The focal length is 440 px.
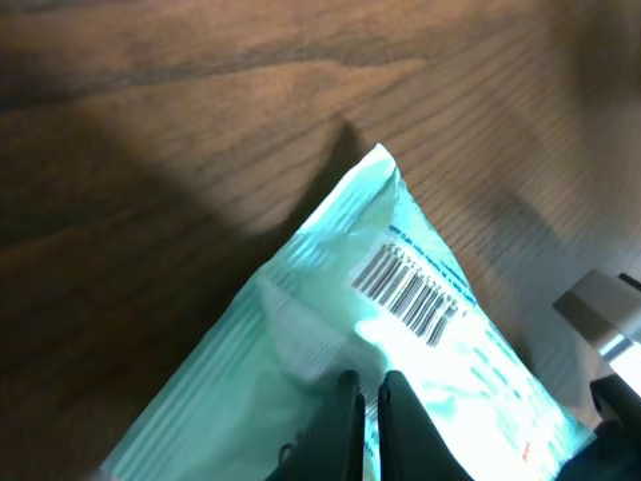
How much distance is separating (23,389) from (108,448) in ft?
0.064

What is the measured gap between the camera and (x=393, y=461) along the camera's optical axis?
6.1 cm

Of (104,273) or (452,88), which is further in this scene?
(452,88)

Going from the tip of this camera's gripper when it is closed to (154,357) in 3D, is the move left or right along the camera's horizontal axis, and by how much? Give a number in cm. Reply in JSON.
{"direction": "left", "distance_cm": 4.2}

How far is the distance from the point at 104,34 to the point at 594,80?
8.38 inches

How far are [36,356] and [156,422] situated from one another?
0.99 inches

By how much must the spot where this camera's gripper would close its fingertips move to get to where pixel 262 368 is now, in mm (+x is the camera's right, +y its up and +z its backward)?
(-21, 6, 0)

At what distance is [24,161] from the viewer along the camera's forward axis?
7.5 centimetres

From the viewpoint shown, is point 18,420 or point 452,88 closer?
point 18,420

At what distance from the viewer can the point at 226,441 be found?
0.091 m

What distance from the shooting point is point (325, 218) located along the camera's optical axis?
106 mm

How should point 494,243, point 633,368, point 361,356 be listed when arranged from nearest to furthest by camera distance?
1. point 361,356
2. point 633,368
3. point 494,243

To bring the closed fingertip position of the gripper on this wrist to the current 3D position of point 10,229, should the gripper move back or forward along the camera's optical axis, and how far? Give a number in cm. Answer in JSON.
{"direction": "back", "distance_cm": 2.0}

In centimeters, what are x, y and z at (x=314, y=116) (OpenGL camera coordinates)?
(-0.1, 3.0, -10.7)

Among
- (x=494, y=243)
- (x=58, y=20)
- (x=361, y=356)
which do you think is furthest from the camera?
(x=494, y=243)

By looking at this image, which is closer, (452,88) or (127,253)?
(127,253)

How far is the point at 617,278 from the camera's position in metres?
0.141

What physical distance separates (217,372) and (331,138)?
61mm

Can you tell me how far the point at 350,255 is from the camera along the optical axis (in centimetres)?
10.2

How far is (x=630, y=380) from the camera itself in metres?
0.120

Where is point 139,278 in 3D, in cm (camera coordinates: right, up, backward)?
(-3.4, -0.7, -8.7)

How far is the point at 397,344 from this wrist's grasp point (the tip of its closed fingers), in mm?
15

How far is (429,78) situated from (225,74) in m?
0.066

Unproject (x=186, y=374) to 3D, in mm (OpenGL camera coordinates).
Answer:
(-27, -27, -91)

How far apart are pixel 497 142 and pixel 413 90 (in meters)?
0.047

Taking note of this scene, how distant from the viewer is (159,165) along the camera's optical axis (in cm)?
8.7

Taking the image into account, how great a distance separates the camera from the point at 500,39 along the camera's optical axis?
14.9cm
